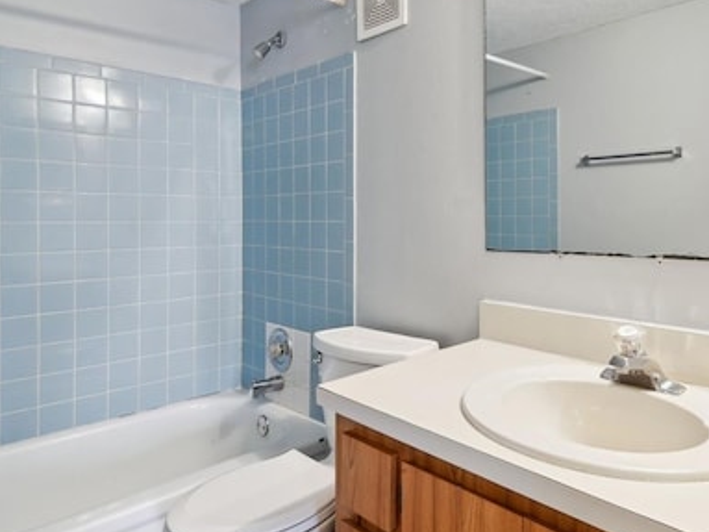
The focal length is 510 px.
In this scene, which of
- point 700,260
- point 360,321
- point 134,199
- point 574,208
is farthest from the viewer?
point 134,199

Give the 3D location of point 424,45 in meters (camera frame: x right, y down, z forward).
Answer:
(0.22, -0.68, 1.54)

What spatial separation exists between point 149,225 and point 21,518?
1.13 m

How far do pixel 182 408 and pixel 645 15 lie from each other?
2.15 m

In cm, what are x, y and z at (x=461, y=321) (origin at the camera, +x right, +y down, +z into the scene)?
(32, 16, 147)

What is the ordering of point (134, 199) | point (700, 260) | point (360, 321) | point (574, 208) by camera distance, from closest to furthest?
1. point (700, 260)
2. point (574, 208)
3. point (360, 321)
4. point (134, 199)

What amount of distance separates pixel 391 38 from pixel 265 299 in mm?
1242

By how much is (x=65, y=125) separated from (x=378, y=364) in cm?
155

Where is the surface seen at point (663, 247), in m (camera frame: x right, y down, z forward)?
(0.67, -0.04, 1.03)

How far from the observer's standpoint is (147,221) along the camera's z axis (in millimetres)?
2253

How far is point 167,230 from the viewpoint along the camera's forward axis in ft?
7.55

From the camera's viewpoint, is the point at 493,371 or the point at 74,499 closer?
the point at 493,371

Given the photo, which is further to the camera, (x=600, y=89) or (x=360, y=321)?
(x=360, y=321)

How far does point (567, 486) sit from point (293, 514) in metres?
0.84

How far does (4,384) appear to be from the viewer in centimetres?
198

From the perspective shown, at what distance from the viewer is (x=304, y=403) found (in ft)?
6.78

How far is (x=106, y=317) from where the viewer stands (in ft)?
7.12

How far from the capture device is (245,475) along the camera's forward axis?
4.86 ft

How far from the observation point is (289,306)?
219 cm

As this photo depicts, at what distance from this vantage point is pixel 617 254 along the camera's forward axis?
111 cm

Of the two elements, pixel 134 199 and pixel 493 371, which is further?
pixel 134 199

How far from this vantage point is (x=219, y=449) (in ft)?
7.44

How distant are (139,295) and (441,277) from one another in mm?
1360
